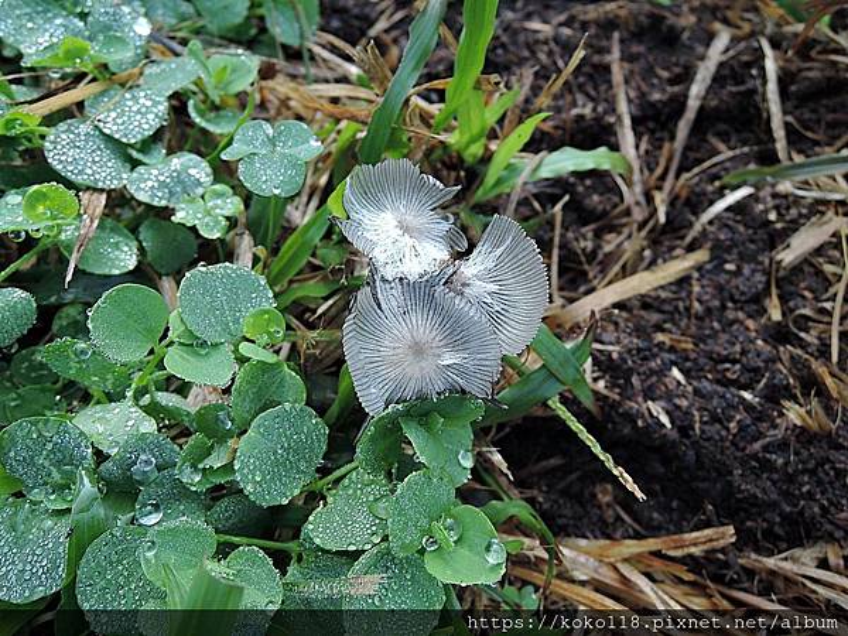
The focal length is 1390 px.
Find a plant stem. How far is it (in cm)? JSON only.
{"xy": [260, 543], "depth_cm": 22.9}
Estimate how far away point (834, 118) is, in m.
0.317
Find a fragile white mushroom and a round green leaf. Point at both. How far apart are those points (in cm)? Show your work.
Fragile white mushroom: pixel (416, 345), depth ≈ 22.4 cm
Round green leaf: pixel (280, 454), depth ≈ 22.6 cm
Offset across the image ≈ 2.8 cm
Depth offset = 22.6 - 22.4 = 0.2 cm
Distance = sqrt(offset across the image^2 + depth offset^2) = sqrt(2.8^2 + 0.2^2) = 2.8 cm
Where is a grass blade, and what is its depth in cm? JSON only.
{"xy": [557, 167], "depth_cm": 29.4}
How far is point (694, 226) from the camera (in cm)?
30.5
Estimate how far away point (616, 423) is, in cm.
27.8
